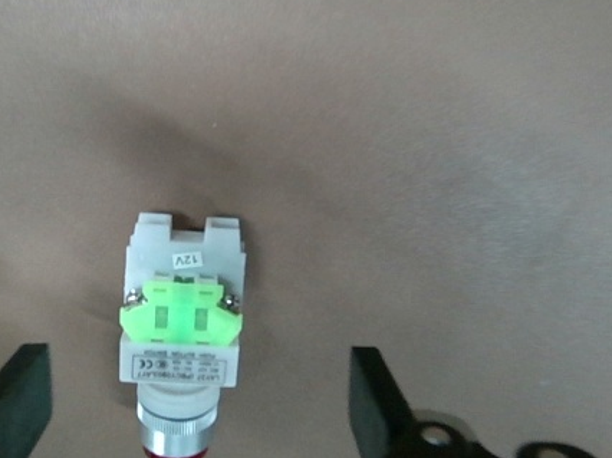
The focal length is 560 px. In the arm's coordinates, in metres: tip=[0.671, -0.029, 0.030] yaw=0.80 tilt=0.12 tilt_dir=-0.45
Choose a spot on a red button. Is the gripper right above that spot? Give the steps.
Red button: at (181, 335)
Spot straight below the gripper: (200, 363)
Error right in the picture ≈ -0.006 m
Error up in the picture ≈ 0.010 m
Picture right, in the arm's axes = (cos(yaw), sin(yaw)) = (cos(0.80), sin(0.80)) = (0.697, 0.717)
Picture up, in the arm's axes = (-sin(yaw), cos(yaw)) = (-0.717, 0.697)
Move = error right × picture right + error up × picture up = -0.006 × (0.697, 0.717) + 0.010 × (-0.717, 0.697) = (-0.011, 0.003) m
New position = tip + move = (0.671, -0.029) + (-0.011, 0.003) = (0.660, -0.026) m
Length of the move = √((-0.011)² + 0.003²) = 0.011 m
Lined up (within 0.02 m)? 0.011 < 0.02, so yes
